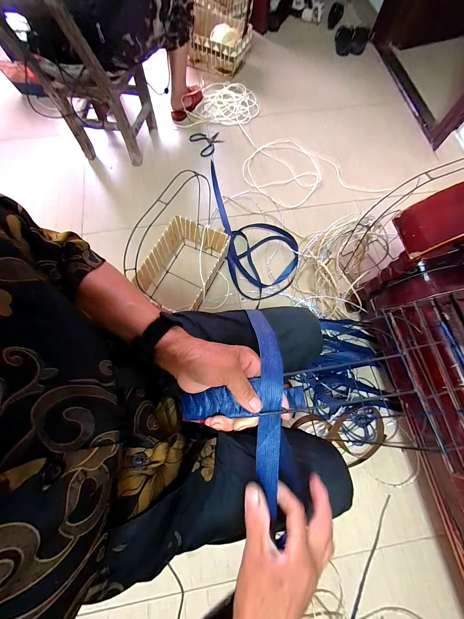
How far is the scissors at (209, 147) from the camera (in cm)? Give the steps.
Opposite edges: (189, 141), (223, 141)
True size parallel to the image plane ≈ 16.6 cm
Apparent size = 223 − 189 = 34 px
Focal length ≈ 250 px
Depth = focal length × true size ÷ apparent size = 250 × 16.6 ÷ 34 = 122.1 cm
